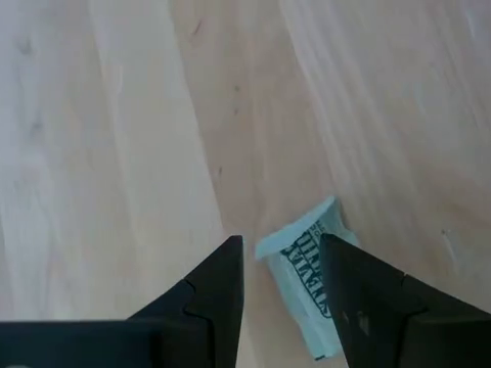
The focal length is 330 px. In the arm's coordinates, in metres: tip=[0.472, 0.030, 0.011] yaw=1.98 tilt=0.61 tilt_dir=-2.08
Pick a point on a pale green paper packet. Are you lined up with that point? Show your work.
Pale green paper packet: pixel (287, 248)
Where the gripper would land if it went straight down: (289, 243)
Gap right in the image ≈ -0.001 m
Gap up in the image ≈ -0.002 m
Image right, in the arm's axes = (cos(yaw), sin(yaw)) = (cos(1.98), sin(1.98)) = (-0.398, 0.917)
Image up, in the arm's axes = (-sin(yaw), cos(yaw)) = (-0.917, -0.398)
Move = gap right × image right + gap up × image up = -0.001 × (-0.398, 0.917) + (-0.002) × (-0.917, -0.398) = (0.002, 0.000) m
New position = tip + move = (0.472, 0.030) + (0.002, 0.000) = (0.474, 0.030) m
Length of the move = √(0.002² + 0.000²) = 0.002 m
Lined up (within 0.02 m)? 0.002 < 0.02, so yes
